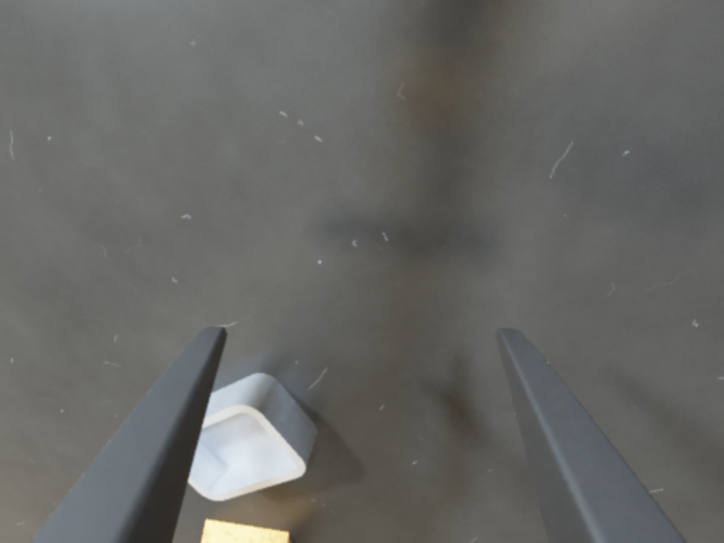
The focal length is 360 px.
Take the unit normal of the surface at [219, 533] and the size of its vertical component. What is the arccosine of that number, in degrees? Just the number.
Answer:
46
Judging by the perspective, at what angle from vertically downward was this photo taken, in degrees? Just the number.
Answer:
26
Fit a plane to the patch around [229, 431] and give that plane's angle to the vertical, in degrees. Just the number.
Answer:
90
